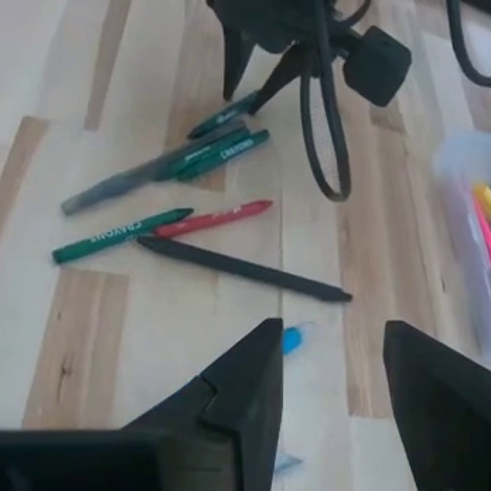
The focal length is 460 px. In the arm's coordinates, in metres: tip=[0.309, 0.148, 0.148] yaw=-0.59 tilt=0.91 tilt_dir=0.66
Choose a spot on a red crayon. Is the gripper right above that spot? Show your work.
Red crayon: at (215, 217)
Going straight down, the gripper lands at: (194, 427)
Gap right in the image: about -0.001 m
Gap up in the image: about 0.131 m
Image right, in the arm's axes = (cos(yaw), sin(yaw)) = (cos(-0.59), sin(-0.59)) = (0.831, -0.556)
Image up, in the arm's axes = (-sin(yaw), cos(yaw)) = (0.556, 0.831)
Move = gap right * image right + gap up * image up = -0.001 * (0.831, -0.556) + 0.131 * (0.556, 0.831) = (0.072, 0.109) m
Target = tip + move = (0.309, 0.148) + (0.072, 0.109) = (0.381, 0.257) m
Distance to move = sqrt(0.072^2 + 0.109^2) = 0.131 m
Lined up (within 0.02 m)? 0.131 >= 0.02, so no
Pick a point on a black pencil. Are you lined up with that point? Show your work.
Black pencil: at (242, 266)
Going straight down, the gripper lands at: (194, 427)
Gap right in the image: about 0.019 m
Gap up in the image: about 0.098 m
Image right, in the arm's axes = (cos(yaw), sin(yaw)) = (cos(-0.59), sin(-0.59)) = (0.831, -0.556)
Image up, in the arm's axes = (-sin(yaw), cos(yaw)) = (0.556, 0.831)
Move = gap right * image right + gap up * image up = 0.019 * (0.831, -0.556) + 0.098 * (0.556, 0.831) = (0.070, 0.071) m
Target = tip + move = (0.309, 0.148) + (0.070, 0.071) = (0.379, 0.219) m
Distance to move = sqrt(0.070^2 + 0.071^2) = 0.100 m
Lined up (within 0.02 m)? 0.100 >= 0.02, so no
